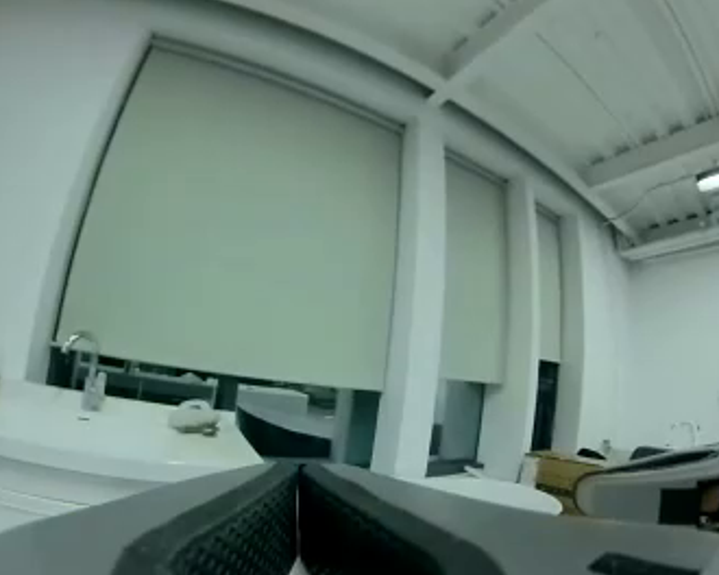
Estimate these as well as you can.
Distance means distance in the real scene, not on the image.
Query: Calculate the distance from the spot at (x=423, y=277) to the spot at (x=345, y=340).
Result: 1.7 ft
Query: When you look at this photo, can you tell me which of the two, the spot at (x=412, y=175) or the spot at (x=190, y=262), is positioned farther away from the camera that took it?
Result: the spot at (x=412, y=175)
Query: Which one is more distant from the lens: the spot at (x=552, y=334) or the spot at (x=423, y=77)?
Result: the spot at (x=552, y=334)
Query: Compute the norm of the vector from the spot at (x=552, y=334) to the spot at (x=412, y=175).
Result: 6.0 ft
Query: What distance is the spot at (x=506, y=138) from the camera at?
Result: 7.6 ft
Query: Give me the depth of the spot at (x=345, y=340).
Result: 5.2 ft
